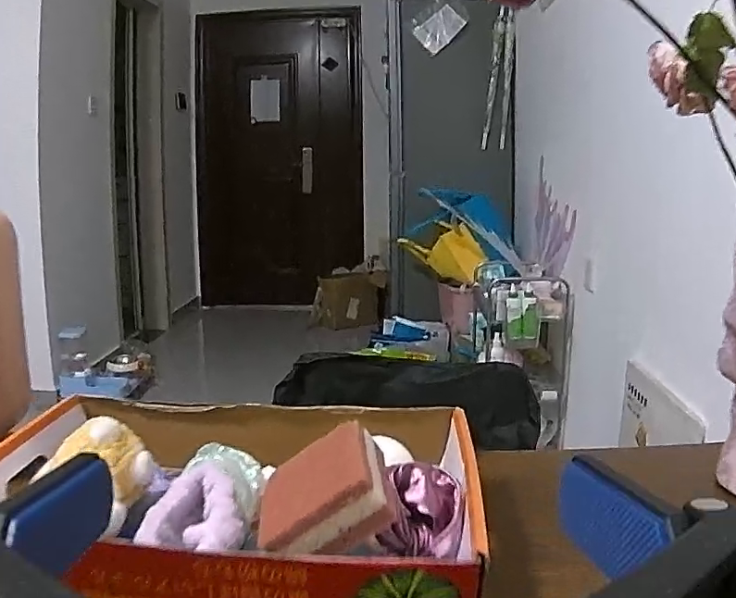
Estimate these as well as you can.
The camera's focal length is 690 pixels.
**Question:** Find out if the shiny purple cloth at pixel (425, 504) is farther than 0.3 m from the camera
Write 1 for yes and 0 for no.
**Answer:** 1

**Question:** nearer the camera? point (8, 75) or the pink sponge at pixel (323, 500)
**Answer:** That's the pink sponge at pixel (323, 500).

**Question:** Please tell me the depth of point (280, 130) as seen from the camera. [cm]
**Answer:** Point (280, 130) sits about 479.9 cm away.

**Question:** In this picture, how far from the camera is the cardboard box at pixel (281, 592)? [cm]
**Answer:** 33.3 cm from the camera.

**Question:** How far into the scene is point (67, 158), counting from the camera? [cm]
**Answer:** About 290.6 cm from the camera.

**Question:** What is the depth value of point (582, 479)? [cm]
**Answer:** Somewhere near 13.0 cm.

